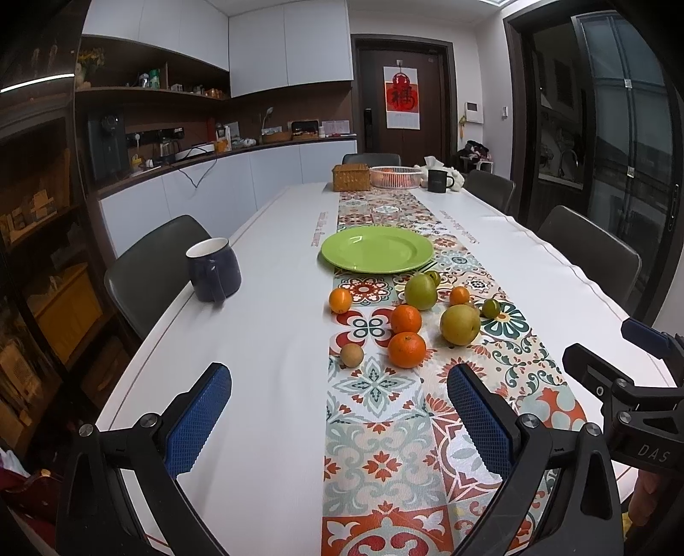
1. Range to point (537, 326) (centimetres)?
~30.6 centimetres
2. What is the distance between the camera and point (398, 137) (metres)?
~2.210 metres
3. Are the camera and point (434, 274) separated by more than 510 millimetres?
no
